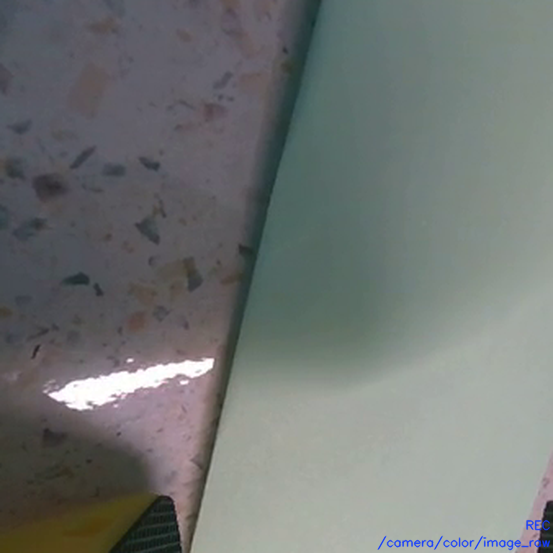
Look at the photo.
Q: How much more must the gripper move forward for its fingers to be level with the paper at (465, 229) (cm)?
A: Around 3.7 cm
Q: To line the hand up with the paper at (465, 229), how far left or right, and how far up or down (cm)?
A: 1.8 cm to the right / 3.2 cm up
